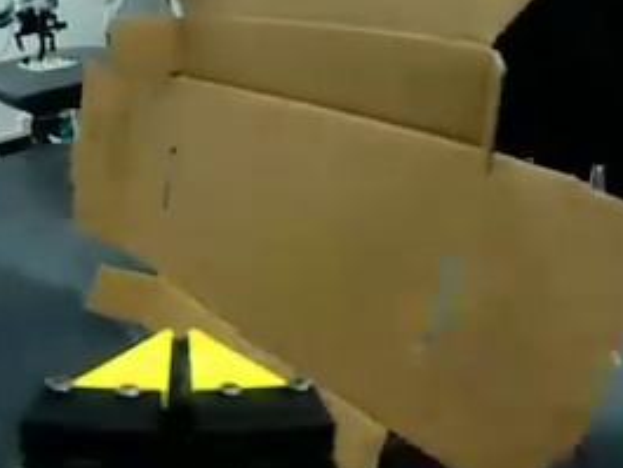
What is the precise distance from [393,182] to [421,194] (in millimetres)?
14

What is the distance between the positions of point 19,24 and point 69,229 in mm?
1716

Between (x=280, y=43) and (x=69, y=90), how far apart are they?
4.052 ft

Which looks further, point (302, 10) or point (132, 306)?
point (132, 306)

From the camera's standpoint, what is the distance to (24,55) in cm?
166.8

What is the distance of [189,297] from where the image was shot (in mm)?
300

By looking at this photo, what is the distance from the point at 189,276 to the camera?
295mm

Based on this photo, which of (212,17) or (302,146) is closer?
(302,146)

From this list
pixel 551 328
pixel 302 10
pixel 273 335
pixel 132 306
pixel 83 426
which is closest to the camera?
pixel 83 426

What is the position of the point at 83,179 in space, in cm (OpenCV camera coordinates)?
(-17.2, -3.8, 34.3)

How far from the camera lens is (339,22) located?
0.21 m

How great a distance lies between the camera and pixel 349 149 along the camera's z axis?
21.0 cm

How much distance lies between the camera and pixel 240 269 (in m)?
0.26

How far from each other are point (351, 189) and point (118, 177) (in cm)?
19.0

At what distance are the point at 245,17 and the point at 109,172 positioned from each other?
15.8 cm

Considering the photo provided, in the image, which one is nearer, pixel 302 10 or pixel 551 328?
pixel 551 328

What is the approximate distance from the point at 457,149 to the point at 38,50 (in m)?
1.95

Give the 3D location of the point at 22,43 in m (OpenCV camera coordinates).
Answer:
(-1.170, -0.772, 1.654)

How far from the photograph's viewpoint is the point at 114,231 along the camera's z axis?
1.119 ft

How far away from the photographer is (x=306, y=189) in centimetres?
22.7

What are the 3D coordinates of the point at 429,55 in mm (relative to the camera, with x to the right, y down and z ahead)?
(50, -68, 184)

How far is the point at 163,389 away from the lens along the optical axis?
0.09 meters

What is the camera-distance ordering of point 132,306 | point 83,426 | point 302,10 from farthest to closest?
1. point 132,306
2. point 302,10
3. point 83,426
